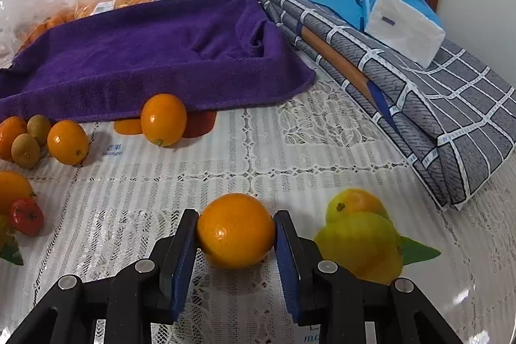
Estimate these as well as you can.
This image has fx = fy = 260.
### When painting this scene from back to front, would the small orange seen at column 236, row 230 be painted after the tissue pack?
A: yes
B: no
A

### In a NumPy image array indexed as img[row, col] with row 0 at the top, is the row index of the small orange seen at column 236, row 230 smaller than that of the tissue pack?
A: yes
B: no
B

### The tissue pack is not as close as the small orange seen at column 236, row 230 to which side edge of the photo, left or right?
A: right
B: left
B

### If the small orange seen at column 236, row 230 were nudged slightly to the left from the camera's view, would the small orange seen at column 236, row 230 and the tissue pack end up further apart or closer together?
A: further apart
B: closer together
A

